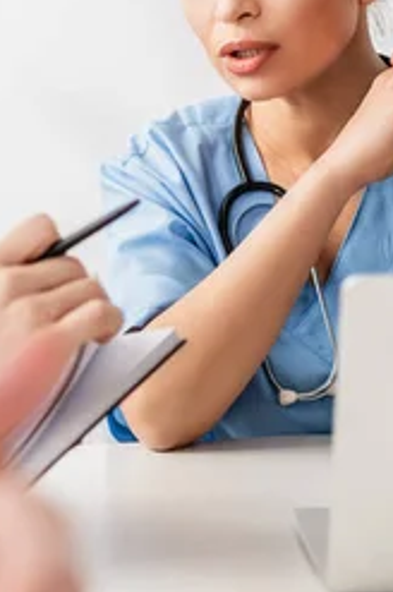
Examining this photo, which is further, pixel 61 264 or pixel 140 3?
pixel 140 3

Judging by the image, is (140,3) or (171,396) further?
(140,3)

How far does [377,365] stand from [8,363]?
0.45 m

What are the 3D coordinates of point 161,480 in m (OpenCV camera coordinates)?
(-0.02, 0.11, 1.08)

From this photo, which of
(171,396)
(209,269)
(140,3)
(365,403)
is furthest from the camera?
(140,3)

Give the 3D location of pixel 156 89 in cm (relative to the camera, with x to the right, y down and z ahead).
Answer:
(-5, -25, 214)

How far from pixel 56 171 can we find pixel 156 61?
18 centimetres

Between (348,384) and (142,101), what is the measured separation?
1.41 m

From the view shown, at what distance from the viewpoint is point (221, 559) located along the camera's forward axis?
0.87m

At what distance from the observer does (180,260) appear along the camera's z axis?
1409 mm

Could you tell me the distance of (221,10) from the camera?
1514mm

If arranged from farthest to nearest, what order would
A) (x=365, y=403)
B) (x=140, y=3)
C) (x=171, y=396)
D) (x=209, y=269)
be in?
(x=140, y=3)
(x=209, y=269)
(x=171, y=396)
(x=365, y=403)

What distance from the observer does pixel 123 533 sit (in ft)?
3.06

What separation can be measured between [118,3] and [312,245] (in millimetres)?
917

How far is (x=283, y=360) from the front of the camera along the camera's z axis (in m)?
1.36

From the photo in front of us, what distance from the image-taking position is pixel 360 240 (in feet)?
4.68

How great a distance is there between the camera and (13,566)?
13.1 inches

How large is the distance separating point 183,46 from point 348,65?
0.62m

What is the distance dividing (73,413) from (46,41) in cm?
137

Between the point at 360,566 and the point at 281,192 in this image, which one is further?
the point at 281,192

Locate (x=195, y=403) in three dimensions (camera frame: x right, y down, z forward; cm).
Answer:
(0, 7, 119)

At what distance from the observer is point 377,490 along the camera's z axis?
0.77m

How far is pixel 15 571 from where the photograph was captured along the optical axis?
0.33 m
